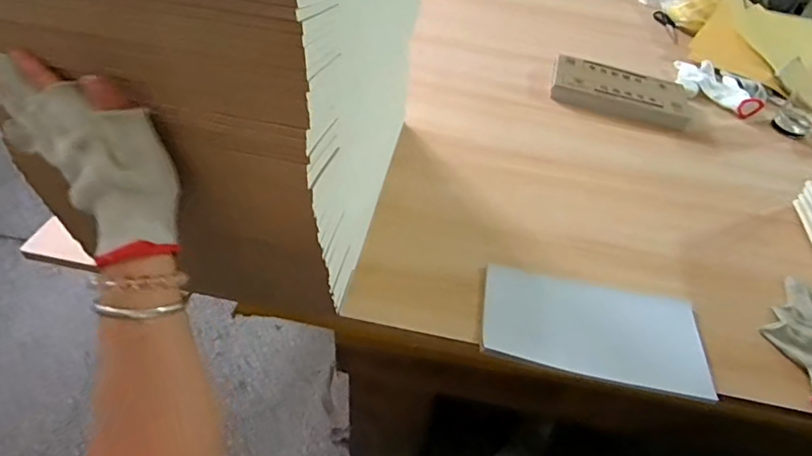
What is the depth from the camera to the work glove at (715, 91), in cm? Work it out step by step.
Edge pixels: (673, 65), (765, 104)
Physical size across the view ≈ 22.1 cm
Size in pixels = √((765 − 673)² + (104 − 65)²) = 100 px
Focal length ≈ 470 px
Depth = focal length × physical size ÷ size in pixels = 470 × 22.1 ÷ 100 = 103.9 cm
